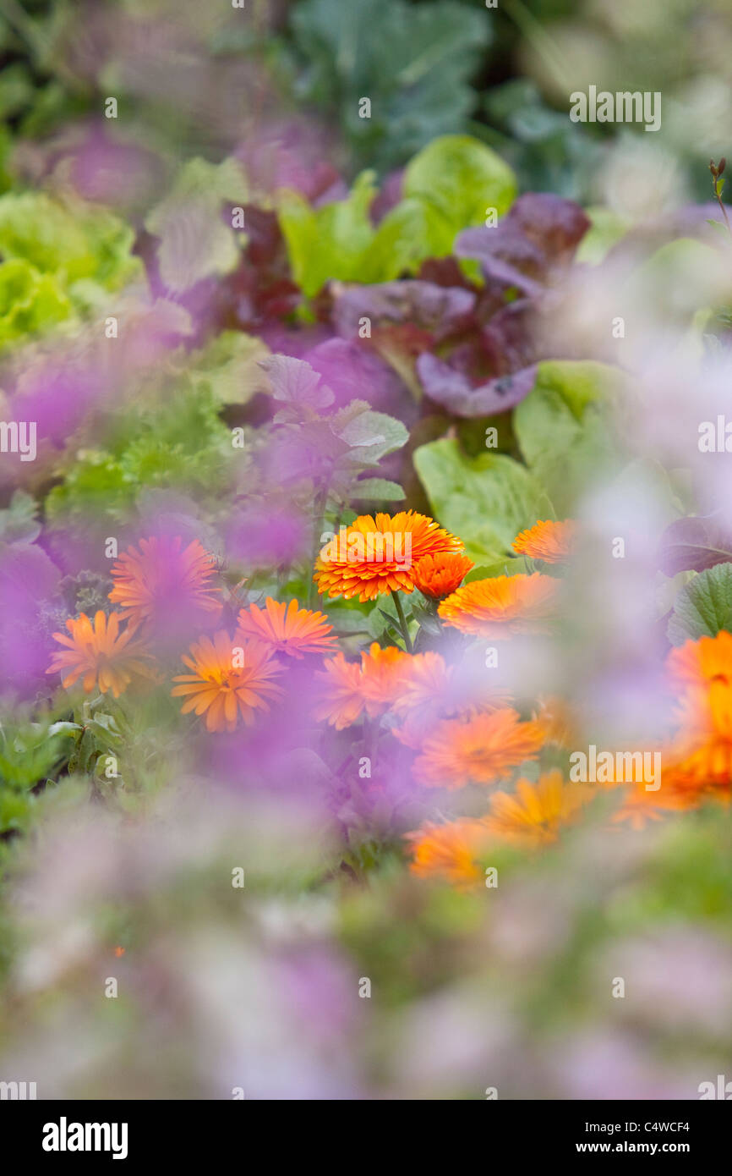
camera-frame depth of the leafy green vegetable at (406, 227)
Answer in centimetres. 111.9 centimetres.
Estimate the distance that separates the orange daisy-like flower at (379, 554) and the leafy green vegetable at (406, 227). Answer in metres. 0.460 metres.
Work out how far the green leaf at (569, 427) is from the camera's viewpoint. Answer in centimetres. 97.0 centimetres.
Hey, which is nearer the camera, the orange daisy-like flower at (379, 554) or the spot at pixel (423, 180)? The orange daisy-like flower at (379, 554).
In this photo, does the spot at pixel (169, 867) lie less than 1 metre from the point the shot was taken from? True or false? True.
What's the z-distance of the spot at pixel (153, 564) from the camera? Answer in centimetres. 73.4 centimetres.
